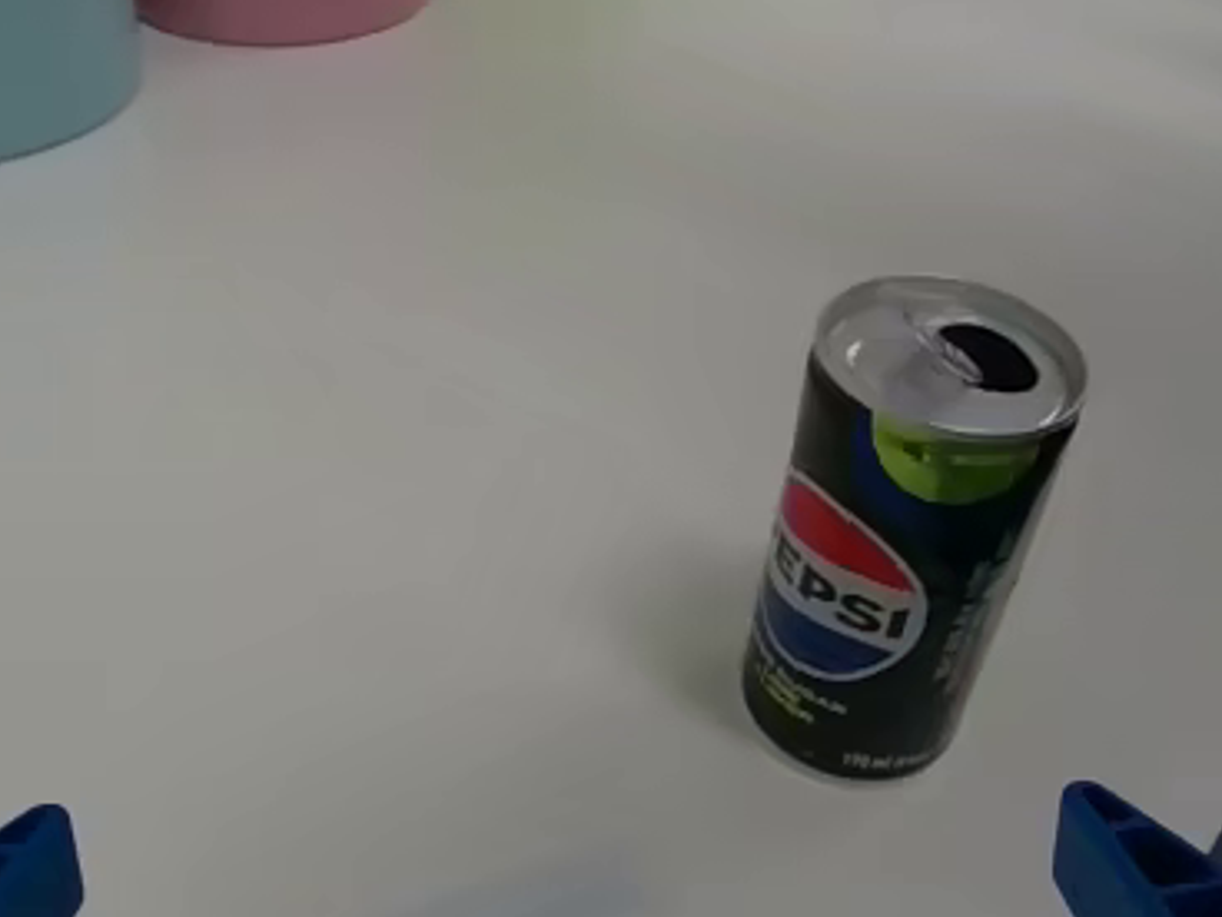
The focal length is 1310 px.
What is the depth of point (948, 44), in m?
0.629
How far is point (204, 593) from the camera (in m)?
0.328
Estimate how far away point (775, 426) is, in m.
0.392
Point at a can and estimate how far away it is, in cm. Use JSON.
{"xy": [908, 529], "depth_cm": 24.6}
